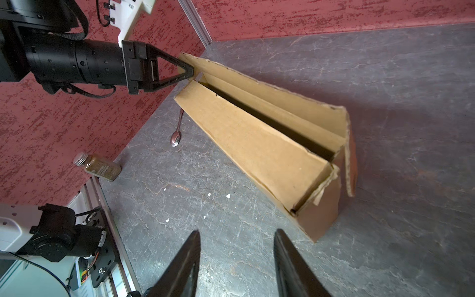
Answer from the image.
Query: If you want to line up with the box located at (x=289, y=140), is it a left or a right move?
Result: Right.
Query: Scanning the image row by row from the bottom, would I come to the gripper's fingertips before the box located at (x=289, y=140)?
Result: Yes.
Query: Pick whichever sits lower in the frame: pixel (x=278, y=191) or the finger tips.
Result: The finger tips.
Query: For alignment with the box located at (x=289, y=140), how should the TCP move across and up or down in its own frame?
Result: 50 millimeters to the right, 23 millimeters up.
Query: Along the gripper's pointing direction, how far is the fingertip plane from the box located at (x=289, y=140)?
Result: 78 millimeters.
